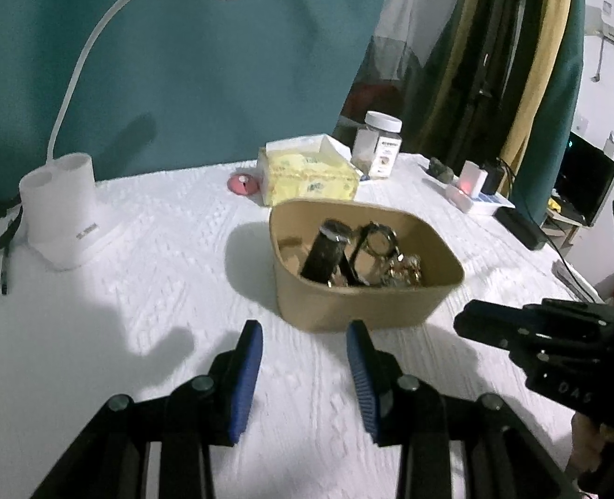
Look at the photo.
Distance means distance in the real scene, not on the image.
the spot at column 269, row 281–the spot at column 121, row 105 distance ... 29cm
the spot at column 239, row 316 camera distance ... 21cm
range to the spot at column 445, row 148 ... 107cm
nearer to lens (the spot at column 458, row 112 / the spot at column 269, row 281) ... the spot at column 269, row 281
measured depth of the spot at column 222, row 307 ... 22cm
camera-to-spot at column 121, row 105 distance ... 27cm
